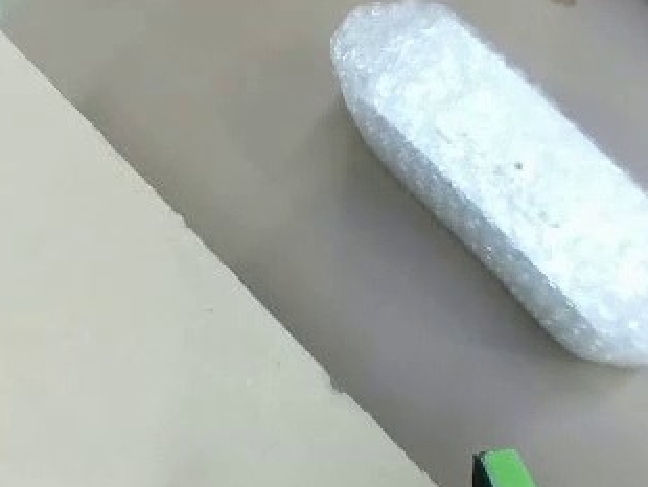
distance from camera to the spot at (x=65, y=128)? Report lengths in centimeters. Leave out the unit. 25.7
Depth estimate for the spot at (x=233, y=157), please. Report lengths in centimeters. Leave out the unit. 36.6
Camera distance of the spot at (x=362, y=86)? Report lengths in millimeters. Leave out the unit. 278
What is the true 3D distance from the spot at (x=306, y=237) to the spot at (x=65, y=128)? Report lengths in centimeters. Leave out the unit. 13.2
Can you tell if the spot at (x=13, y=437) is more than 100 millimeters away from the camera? yes
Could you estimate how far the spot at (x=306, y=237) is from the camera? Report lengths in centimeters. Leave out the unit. 35.2
